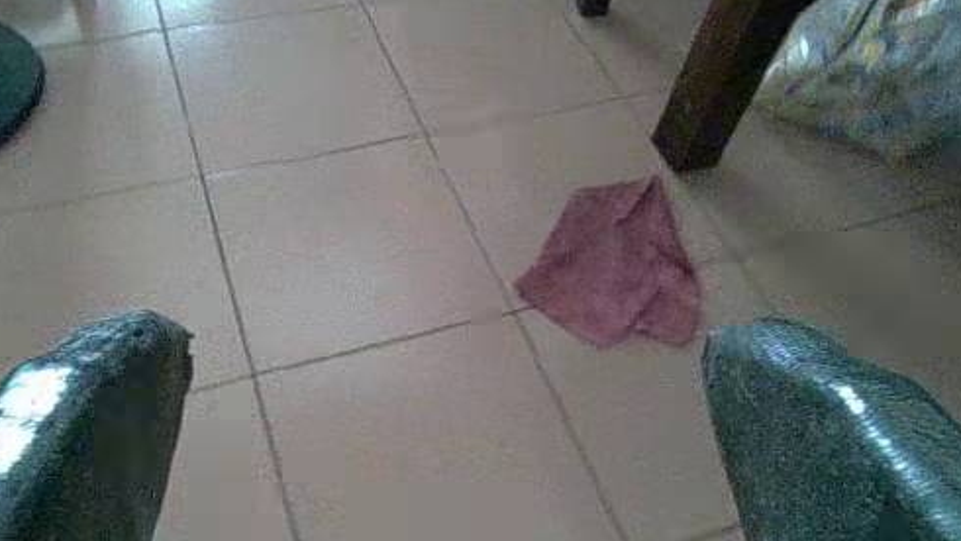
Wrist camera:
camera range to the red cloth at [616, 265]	91.4 cm.
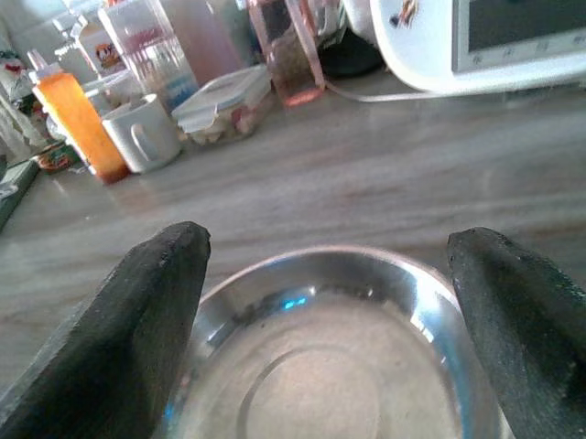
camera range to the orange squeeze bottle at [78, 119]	49.8 cm.
